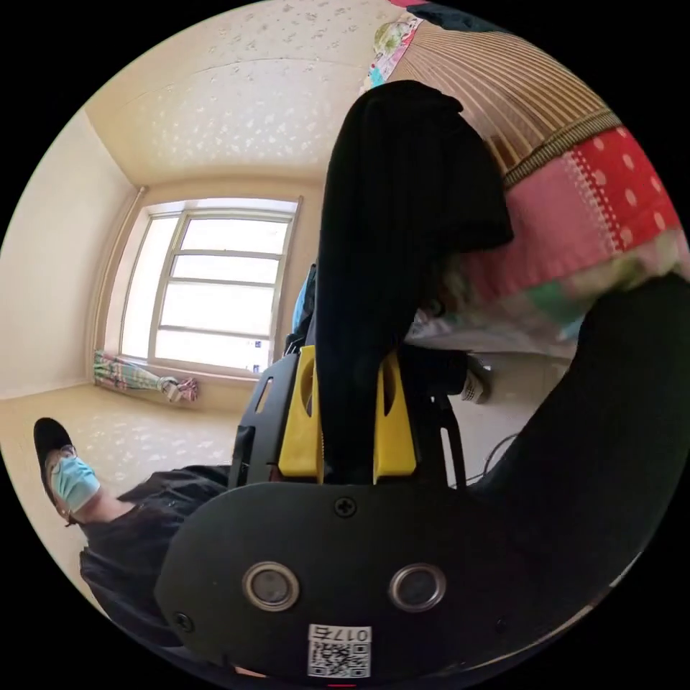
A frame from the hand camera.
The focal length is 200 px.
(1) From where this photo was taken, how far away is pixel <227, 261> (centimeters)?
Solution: ~170.5cm
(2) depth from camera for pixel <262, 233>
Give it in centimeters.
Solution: ~177.4cm
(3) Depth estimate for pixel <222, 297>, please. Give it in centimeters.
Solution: ~169.4cm
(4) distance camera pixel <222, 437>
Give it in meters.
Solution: ~1.145m
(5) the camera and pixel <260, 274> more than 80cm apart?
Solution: yes
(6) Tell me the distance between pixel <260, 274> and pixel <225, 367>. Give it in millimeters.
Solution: ~948mm
